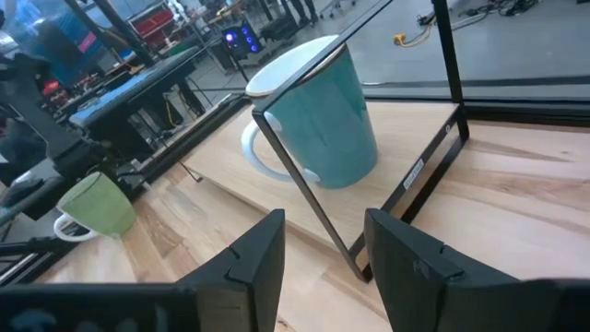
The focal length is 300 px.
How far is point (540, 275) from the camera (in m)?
0.20
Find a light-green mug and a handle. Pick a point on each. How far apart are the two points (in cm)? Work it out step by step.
Light-green mug: at (95, 206), depth ≈ 50.6 cm
Handle: at (64, 219), depth ≈ 50.8 cm
Gap across the image ≈ 5.9 cm
Depth gap = 50.8 − 50.6 = 0.2 cm
Total distance = √(gap across the image² + depth gap²) = √(5.9² + 0.2²) = 5.9 cm
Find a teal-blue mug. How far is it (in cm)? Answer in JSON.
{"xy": [318, 119], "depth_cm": 25.2}
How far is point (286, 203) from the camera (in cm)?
31.9
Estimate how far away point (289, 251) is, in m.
0.33
